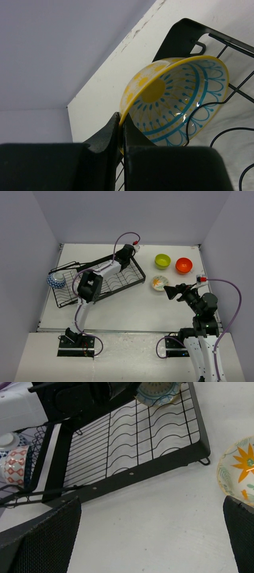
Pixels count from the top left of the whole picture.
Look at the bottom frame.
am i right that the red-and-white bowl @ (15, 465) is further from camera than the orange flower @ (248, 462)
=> yep
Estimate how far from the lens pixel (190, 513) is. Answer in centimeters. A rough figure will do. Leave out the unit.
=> 42
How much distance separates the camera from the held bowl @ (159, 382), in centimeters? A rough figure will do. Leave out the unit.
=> 56
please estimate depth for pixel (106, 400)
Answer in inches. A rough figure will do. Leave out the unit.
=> 16
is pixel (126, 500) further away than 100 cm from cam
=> nope
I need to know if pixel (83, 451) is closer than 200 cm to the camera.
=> yep
